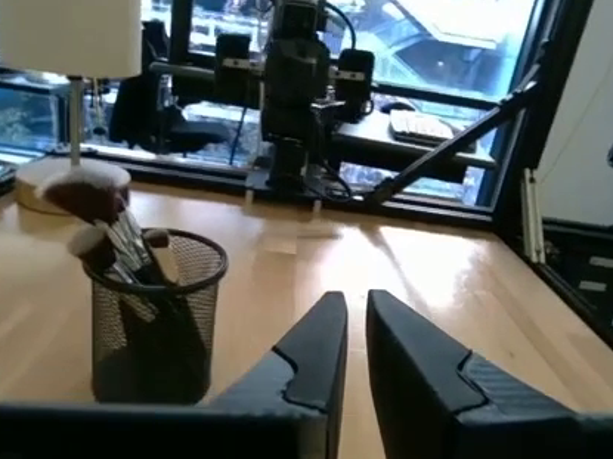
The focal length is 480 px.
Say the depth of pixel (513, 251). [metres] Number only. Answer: 0.720
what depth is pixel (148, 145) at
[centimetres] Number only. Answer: 252.2
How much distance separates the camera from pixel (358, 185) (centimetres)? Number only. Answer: 85.8
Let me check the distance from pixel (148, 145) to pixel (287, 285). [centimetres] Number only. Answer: 222.3
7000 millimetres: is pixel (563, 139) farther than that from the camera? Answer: No
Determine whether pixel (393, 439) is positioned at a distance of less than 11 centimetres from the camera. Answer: Yes
